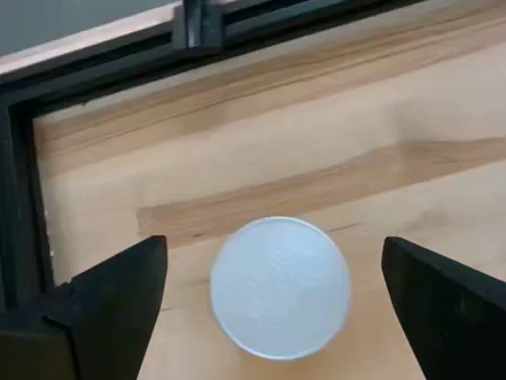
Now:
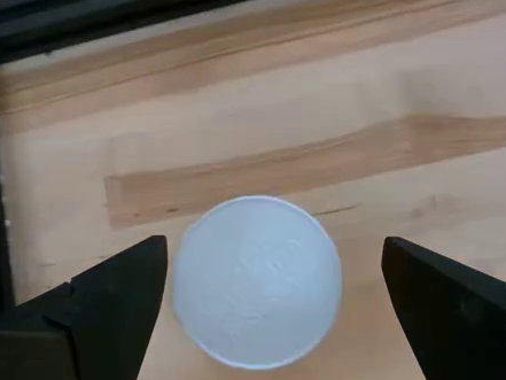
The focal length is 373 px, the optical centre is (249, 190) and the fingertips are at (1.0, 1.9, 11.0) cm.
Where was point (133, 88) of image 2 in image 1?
[157, 131]
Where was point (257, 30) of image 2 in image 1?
[264, 75]
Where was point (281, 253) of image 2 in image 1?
[298, 260]
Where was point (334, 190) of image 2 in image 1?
[340, 209]
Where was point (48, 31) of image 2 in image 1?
[84, 86]
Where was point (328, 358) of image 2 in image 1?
[341, 359]
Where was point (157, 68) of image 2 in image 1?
[177, 112]
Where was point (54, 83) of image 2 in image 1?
[89, 129]
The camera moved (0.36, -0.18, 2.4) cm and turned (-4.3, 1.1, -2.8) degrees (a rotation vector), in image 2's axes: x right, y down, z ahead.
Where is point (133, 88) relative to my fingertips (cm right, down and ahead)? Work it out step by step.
Same point in image 1: (157, 131)
Lens distortion: small
Without the rotation = (157, 131) rotated by (4.3, -1.1, 2.8) degrees = (152, 97)
Shift in x = 152 - 133 = 19 px
Pixels from centre = 152 - 249 = -97 px
Depth = (focal length · move right - pixels from centre · move ahead) / shift = (373 · 0.36 - (-97) · 2.4) / 19 = (134.28 - (-232.8)) / 19 = 367.08 / 19 = 19.3 cm
Right of the camera = (x - centre x) · depth / focal length = (133 - 249) · 19.3 / 373 = -6.0 cm
Down from the camera = (y - centre y) · depth / focal length = (88 - 190) · 19.3 / 373 = -5.3 cm
Offset = (right, down, depth) - fingertips = (-6.0, -5.3, 19.3) - (1.0, 1.9, 11.0) = (-7.0, -7.2, 8.3) cm
Between the fingers? no
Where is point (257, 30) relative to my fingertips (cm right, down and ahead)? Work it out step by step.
Same point in image 1: (264, 75)
Lens distortion: small, but there's too little parallax to triangulate reliably
Depth ≈ 18.1 cm
Right of the camera = (x - centre x) · depth / focal length = (257 - 249) · 18.1 / 373 = 0.4 cm
Down from the camera = (y - centre y) · depth / focal length = (30 - 190) · 18.1 / 373 = -7.8 cm
Offset = (right, down, depth) - fingertips = (0.4, -7.8, 18.1) - (1.0, 1.9, 11.0) = (-0.6, -9.7, 7.1) cm
Between the fingers? no
